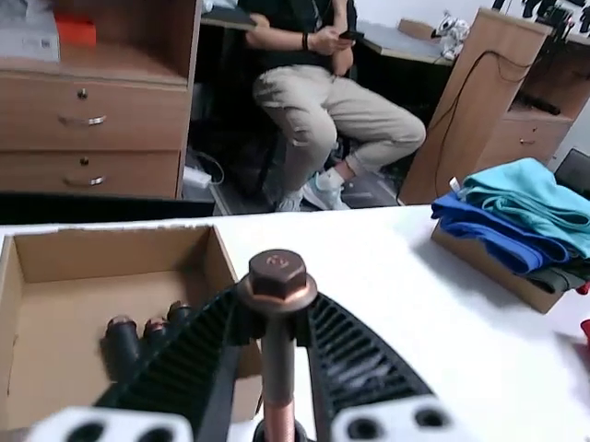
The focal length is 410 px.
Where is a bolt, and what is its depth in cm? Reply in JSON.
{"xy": [277, 271], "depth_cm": 11.5}
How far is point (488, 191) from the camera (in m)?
0.479
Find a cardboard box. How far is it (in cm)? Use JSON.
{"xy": [66, 280], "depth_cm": 33.9}
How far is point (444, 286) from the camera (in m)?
0.455
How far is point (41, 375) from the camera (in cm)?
27.2
